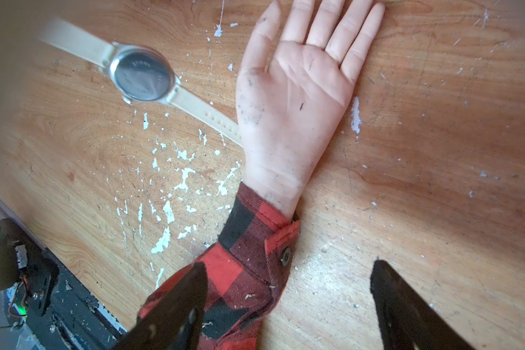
Prompt: how far till the fingertips are even with the watch @ (138, 69)
I need it in inches. A rough figure will do.
Response: about 3 inches

Prompt: In this image, is the red-and-black plaid sleeve @ (247, 262) less than 6 inches from the tips of the fingers?
Response: yes

Prompt: Where does the watch @ (138, 69) sit laterally compared with the fingertips? I need it in inches. A rough figure will do.
Response: 4 inches left

